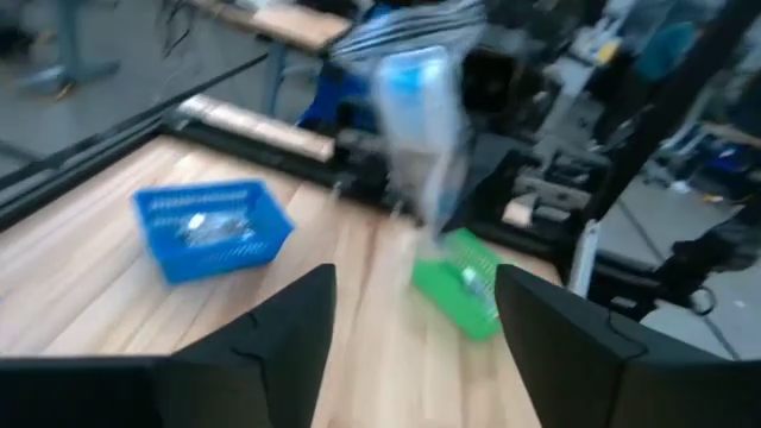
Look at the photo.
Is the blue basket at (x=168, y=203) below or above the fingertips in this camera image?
above
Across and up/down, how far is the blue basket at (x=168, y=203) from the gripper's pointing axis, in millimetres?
271 mm left, 87 mm down
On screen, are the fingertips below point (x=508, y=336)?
no
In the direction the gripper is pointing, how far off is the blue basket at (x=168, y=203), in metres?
0.342 m
